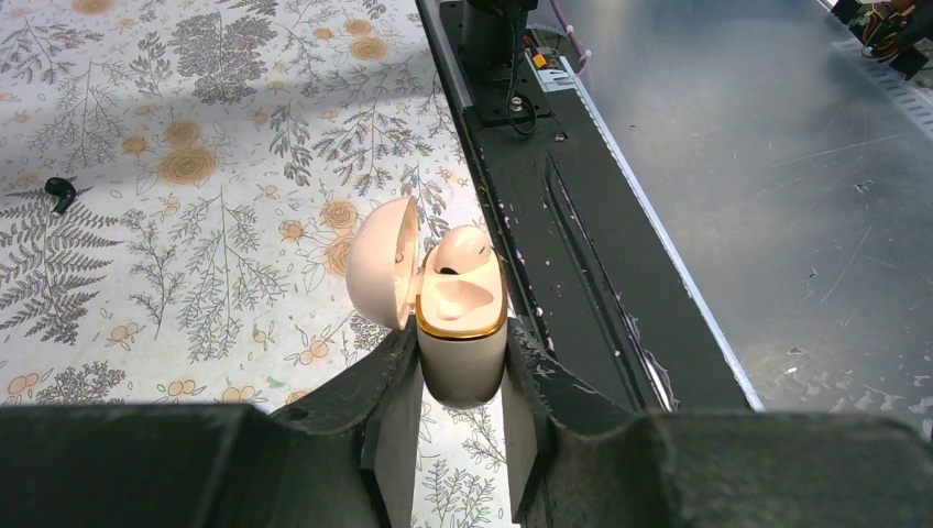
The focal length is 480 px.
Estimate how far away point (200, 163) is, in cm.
40.0
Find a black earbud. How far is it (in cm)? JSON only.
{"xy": [59, 187], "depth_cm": 36.2}
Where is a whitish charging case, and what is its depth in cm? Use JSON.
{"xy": [458, 301], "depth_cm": 11.8}
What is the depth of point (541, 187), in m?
0.410
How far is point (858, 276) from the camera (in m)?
0.381
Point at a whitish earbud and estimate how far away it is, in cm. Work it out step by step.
Location: (464, 248)
Edge pixels: (435, 250), (491, 250)
Apparent span = 491 − 435 = 56 px
True span ≈ 1.6 cm
Distance = focal length × true span / apparent span = 480 × 1.6 / 56 = 13.7 cm
